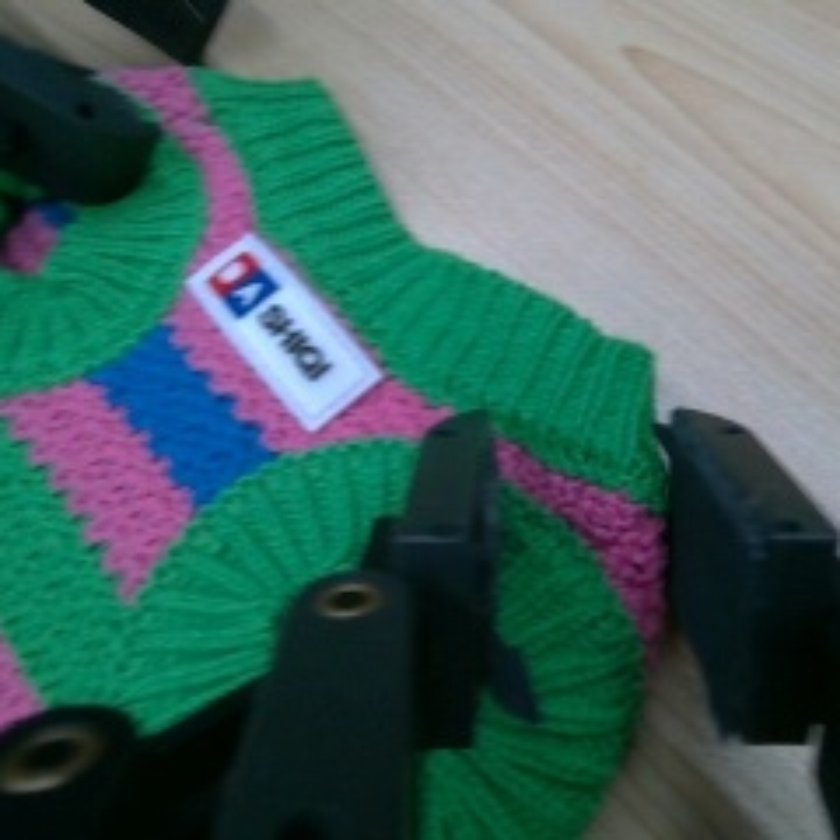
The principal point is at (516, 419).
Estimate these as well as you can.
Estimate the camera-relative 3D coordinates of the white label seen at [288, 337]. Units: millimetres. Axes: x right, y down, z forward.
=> (-37, -13, 124)
